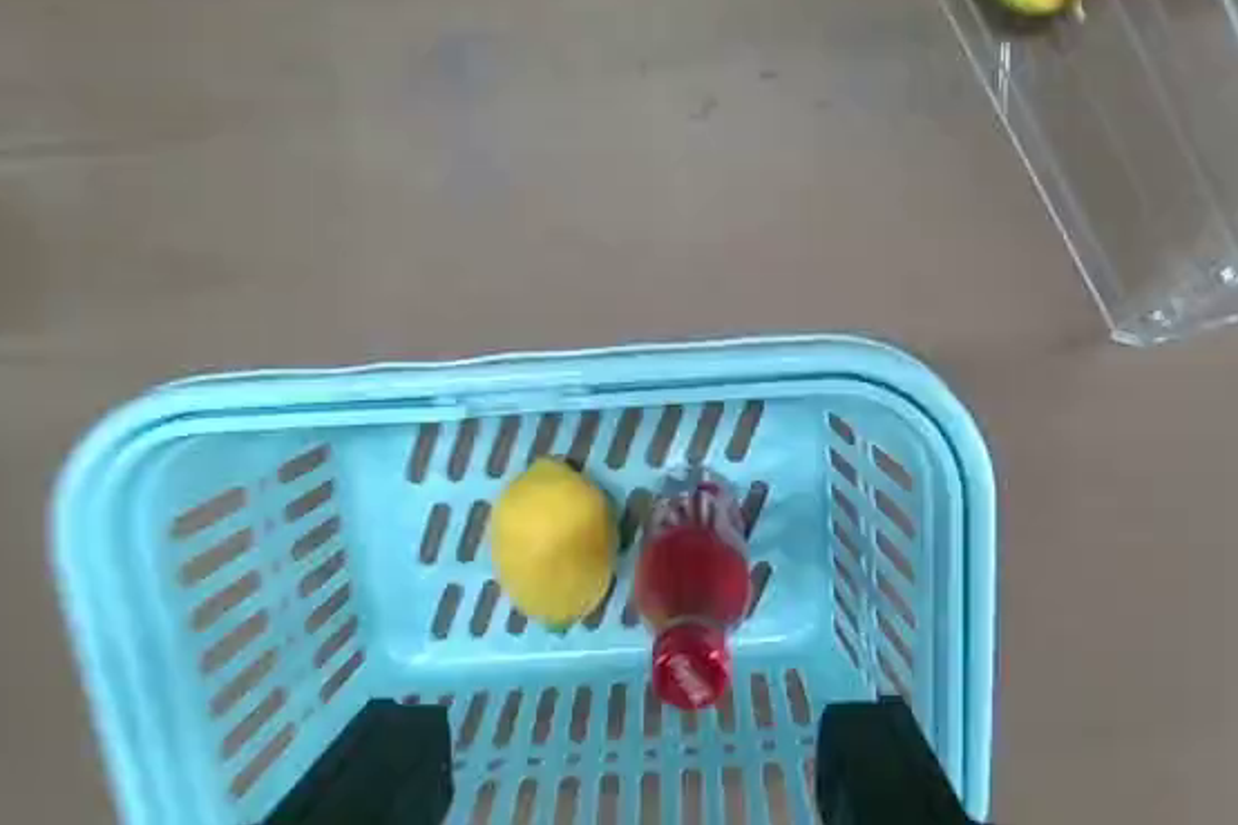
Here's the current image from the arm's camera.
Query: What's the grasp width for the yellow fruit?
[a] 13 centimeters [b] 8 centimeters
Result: b
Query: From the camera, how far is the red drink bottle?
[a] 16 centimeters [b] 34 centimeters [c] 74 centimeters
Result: b
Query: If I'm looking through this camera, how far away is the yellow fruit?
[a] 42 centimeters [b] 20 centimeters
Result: a
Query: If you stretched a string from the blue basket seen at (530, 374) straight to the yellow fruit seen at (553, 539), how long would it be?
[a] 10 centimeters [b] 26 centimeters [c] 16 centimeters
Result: c
